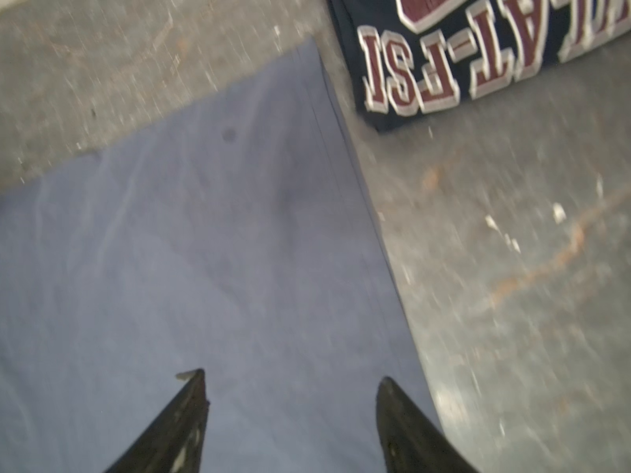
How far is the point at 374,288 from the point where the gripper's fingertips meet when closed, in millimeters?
154

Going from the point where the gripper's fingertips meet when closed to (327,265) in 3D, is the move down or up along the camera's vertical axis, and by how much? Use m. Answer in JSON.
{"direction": "up", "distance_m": 0.026}

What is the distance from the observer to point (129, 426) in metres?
0.25

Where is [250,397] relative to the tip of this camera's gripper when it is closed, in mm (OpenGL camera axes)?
(-52, -89, -148)

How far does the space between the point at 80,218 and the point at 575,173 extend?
468 mm

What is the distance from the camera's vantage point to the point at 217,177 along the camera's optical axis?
25.9 centimetres

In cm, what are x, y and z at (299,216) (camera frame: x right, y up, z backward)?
(-1.6, 1.7, -24.7)

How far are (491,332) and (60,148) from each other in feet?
1.55

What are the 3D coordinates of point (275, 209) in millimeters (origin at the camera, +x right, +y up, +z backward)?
(-39, 24, -250)

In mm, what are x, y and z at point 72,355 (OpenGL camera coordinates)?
(-264, -121, -265)

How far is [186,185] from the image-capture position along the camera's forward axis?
0.26 m

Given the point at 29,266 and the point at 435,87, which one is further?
the point at 29,266

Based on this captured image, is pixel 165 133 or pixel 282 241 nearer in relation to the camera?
pixel 282 241

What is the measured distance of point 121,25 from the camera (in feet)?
0.93

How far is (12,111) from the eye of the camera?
0.29 meters

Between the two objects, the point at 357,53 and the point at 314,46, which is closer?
the point at 357,53

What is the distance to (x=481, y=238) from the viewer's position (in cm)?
23.1

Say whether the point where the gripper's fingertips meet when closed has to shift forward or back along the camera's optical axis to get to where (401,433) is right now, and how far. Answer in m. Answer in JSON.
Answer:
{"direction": "back", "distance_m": 0.021}

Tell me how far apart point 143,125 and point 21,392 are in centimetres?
31.4

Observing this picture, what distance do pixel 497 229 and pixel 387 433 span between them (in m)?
0.20

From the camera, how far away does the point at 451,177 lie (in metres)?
0.23

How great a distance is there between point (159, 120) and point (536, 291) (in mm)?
377

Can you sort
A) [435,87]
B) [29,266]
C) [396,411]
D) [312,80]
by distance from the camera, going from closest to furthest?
[396,411] → [435,87] → [312,80] → [29,266]

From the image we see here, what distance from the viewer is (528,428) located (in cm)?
21.9

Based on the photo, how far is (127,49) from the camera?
28.0cm

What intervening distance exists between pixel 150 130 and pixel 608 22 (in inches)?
15.02

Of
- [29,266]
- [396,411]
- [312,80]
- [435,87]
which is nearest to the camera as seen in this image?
[396,411]
